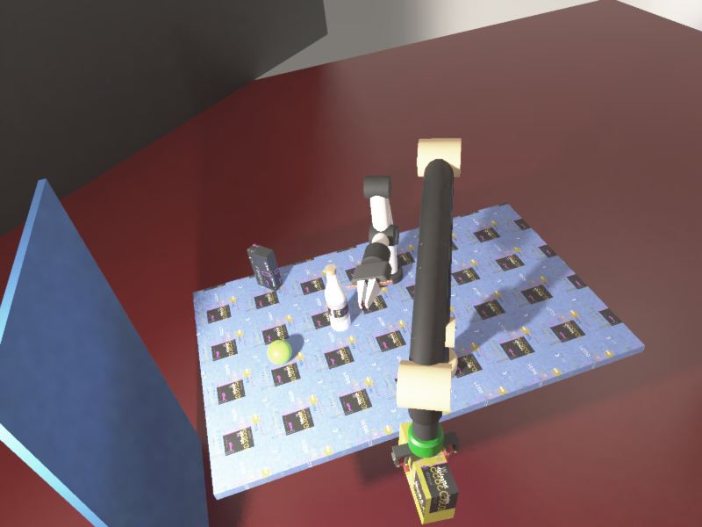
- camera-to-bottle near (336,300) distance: 1.48m
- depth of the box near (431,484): 0.96m
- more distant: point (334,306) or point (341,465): point (341,465)
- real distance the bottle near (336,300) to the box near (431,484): 0.63m
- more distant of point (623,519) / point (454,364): point (623,519)
